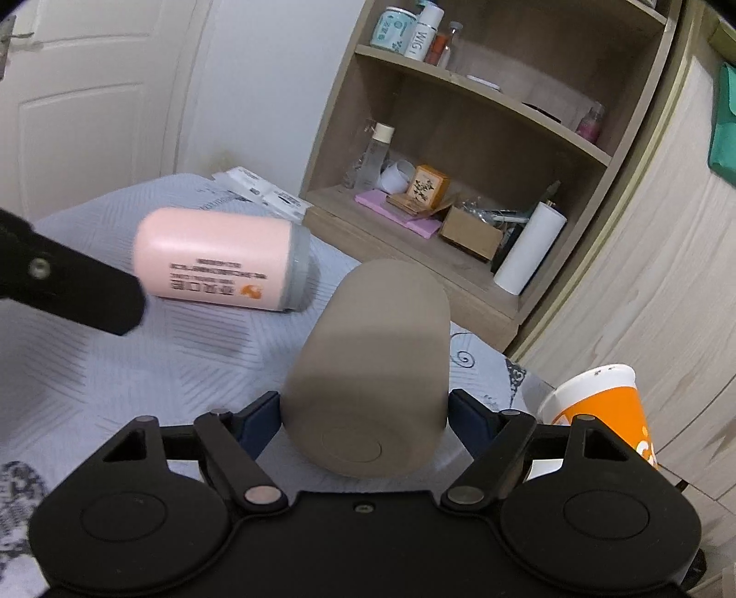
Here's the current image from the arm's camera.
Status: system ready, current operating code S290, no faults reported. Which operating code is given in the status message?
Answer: The operating code given is S290.
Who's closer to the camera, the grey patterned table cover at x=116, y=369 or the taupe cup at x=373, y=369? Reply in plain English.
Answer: Going with the taupe cup.
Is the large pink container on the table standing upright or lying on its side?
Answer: The large pink container is lying on its side.
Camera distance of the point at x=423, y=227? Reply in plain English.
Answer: 25.9 inches.
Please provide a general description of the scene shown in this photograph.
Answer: A black gripper is positioned around a smooth taupe object above a table with a pale patterned cover. A pink container and an orange and white cup are also on the table. Behind them stands a wooden shelving unit holding assorted small items.
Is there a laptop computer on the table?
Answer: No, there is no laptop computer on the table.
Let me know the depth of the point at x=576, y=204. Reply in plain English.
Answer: The depth is 19.1 inches.
